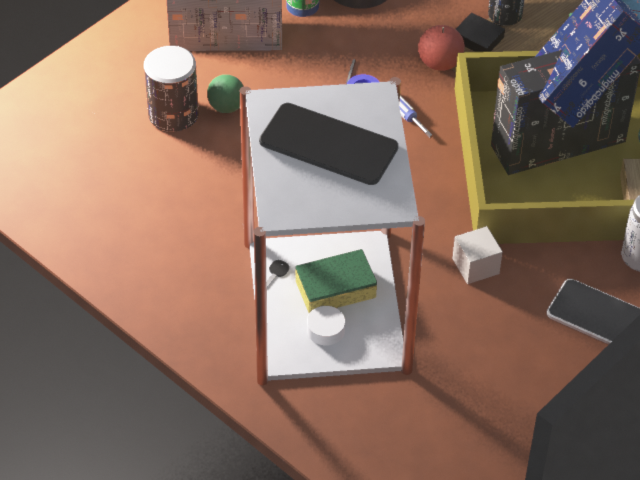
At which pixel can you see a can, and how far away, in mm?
(171, 88), 2682 mm

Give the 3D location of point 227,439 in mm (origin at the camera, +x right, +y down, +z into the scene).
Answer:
(-170, 366, 3471)

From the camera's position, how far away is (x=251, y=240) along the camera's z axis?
260.9 centimetres

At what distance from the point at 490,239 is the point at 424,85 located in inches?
13.69

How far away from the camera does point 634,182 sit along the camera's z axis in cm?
265.5

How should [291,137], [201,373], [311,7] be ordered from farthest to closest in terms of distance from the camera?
1. [311,7]
2. [201,373]
3. [291,137]

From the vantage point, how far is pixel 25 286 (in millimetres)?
3690

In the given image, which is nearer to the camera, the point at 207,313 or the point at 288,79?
the point at 207,313

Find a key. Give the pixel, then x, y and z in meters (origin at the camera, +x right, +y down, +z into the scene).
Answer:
(277, 270), at (-0.058, 0.042, 2.581)

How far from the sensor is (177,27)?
2824 mm

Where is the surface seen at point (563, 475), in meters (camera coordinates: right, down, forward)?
(0.257, 0.248, 1.996)

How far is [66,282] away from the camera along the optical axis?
257.9 cm

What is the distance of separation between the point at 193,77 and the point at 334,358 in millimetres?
481

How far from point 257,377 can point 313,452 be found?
0.130 m

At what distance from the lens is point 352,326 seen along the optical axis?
2.525m

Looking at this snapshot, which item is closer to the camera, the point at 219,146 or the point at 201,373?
the point at 201,373

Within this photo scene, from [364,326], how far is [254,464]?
974 mm

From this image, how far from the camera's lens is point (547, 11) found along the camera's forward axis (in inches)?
115.18

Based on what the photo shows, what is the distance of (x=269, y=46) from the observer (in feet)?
9.382
